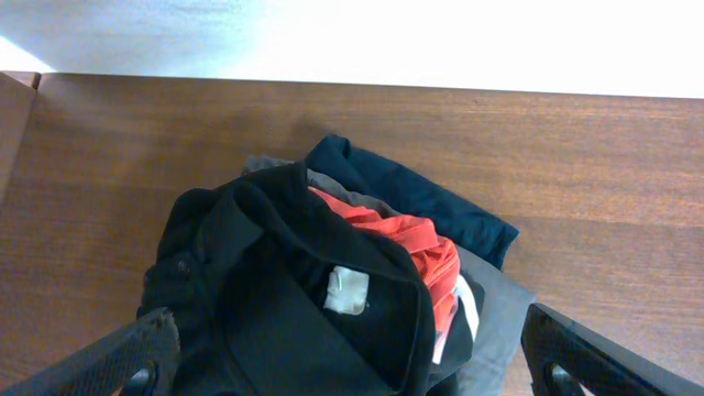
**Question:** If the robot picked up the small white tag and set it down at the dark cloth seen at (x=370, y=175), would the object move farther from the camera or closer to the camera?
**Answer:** farther

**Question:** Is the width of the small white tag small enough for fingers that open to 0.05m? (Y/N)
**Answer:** Y

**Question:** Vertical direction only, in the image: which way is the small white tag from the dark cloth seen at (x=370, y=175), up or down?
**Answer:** down

